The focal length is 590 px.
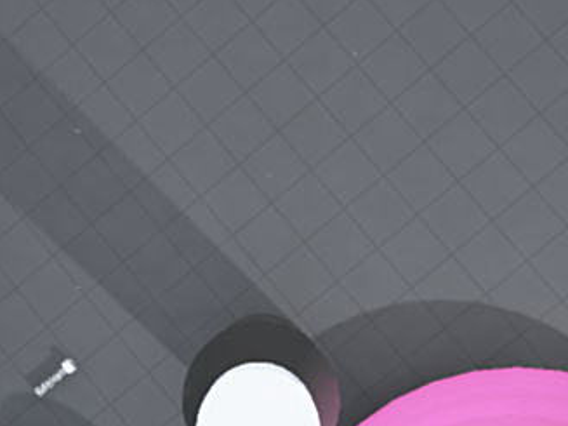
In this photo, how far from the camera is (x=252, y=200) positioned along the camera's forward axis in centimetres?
27.8

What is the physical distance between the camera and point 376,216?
0.28 metres

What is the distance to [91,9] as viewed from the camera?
0.29 metres

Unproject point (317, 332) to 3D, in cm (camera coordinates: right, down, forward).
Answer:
(1.5, 5.6, 27.0)

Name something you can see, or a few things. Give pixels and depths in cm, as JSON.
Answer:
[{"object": "bottle", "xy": [261, 402], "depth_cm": 13.9}, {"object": "bolt", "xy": [56, 376], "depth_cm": 25.9}]

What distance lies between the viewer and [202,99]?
0.28 meters

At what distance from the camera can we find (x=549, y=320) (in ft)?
0.90

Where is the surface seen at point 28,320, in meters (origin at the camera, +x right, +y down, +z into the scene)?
(-0.121, 0.051, 0.267)

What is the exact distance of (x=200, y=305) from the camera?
10.63 inches

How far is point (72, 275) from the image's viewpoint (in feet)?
0.89

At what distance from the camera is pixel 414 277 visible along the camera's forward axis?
10.81 inches
